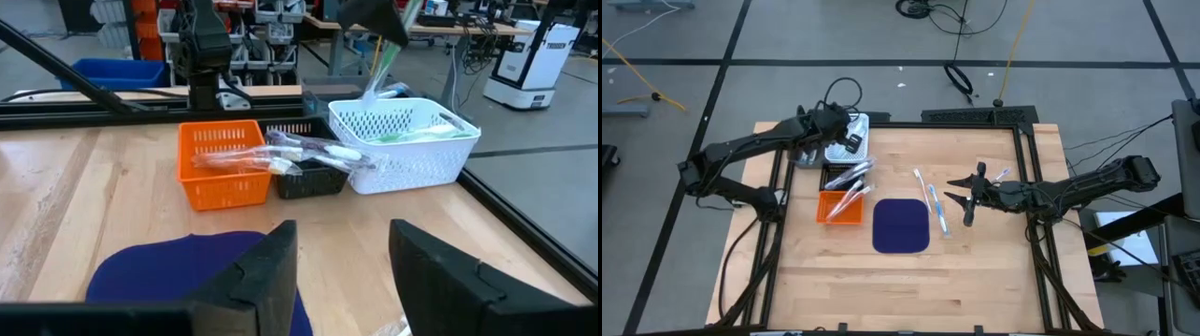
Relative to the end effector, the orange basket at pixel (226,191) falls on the left.
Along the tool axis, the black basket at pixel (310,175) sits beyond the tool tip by 305 mm.
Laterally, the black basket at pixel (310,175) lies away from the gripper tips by 10 mm to the left.
